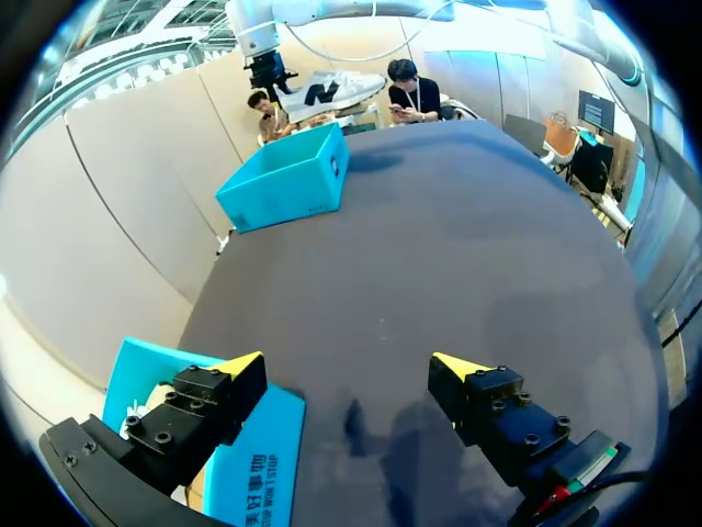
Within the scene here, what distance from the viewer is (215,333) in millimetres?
386

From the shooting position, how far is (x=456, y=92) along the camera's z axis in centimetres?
146.2

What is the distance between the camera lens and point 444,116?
133.7cm

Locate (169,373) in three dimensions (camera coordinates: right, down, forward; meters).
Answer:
(-0.283, 0.165, 0.256)

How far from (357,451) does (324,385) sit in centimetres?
9.8

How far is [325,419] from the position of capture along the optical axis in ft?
0.793

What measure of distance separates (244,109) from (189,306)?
2101 mm

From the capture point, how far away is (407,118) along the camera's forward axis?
1.225 meters

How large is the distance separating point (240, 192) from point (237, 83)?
7.699 feet

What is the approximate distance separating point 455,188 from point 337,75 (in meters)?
0.412

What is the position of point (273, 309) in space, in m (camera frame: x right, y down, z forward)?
(-0.132, 0.070, 0.386)

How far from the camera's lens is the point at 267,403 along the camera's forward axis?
0.193 metres

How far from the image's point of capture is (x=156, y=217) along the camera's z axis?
46.29 inches

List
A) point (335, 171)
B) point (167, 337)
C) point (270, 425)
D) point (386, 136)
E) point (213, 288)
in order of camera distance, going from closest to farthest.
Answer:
1. point (270, 425)
2. point (213, 288)
3. point (335, 171)
4. point (386, 136)
5. point (167, 337)

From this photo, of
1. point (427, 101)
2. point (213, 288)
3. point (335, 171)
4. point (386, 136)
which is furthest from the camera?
point (427, 101)

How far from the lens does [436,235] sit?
395mm

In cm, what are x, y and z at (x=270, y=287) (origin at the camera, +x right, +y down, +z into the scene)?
(-15.0, 3.5, 42.5)

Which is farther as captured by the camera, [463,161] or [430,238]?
[463,161]

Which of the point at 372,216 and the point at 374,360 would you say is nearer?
the point at 374,360

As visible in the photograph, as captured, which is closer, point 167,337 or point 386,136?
point 386,136

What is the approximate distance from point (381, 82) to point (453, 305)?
0.529 metres

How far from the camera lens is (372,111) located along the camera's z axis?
169.0 cm

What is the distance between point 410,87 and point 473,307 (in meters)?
1.639
